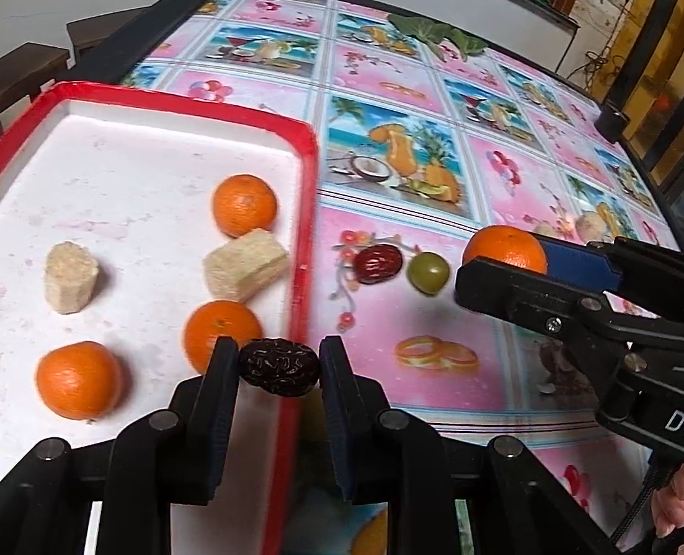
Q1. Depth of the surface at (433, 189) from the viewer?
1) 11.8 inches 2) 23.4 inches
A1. 1)

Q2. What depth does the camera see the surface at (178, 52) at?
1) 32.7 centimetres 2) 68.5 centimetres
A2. 1)

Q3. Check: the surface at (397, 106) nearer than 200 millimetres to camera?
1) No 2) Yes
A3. 1)

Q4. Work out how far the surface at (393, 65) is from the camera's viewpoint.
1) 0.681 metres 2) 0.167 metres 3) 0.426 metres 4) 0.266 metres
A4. 3)

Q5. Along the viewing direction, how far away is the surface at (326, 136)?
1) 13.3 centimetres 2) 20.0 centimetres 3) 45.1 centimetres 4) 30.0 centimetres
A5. 4)

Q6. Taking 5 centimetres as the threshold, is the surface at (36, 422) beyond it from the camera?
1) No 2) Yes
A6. 2)

